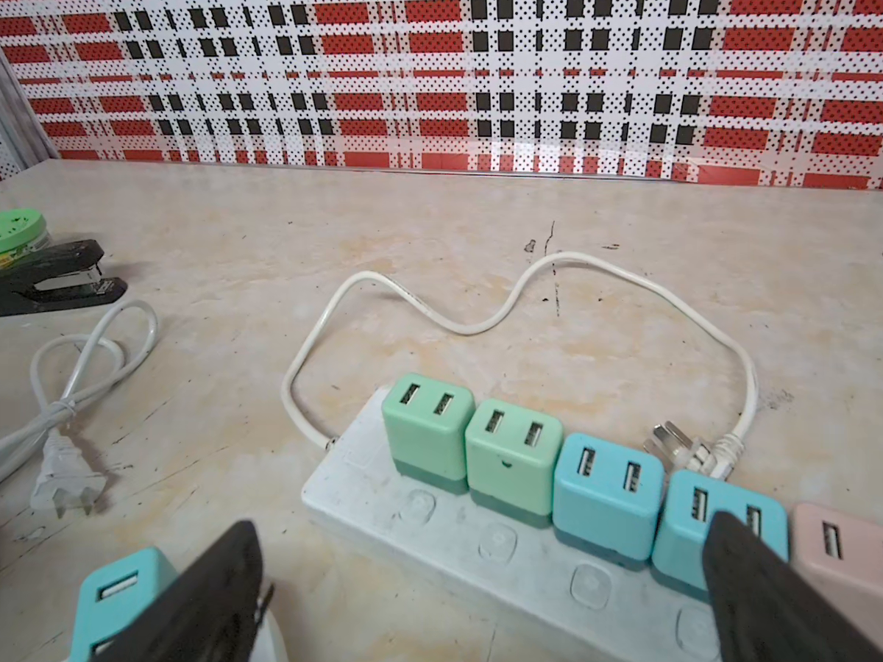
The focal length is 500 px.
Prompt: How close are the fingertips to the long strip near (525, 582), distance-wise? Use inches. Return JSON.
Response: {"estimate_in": 5.4}

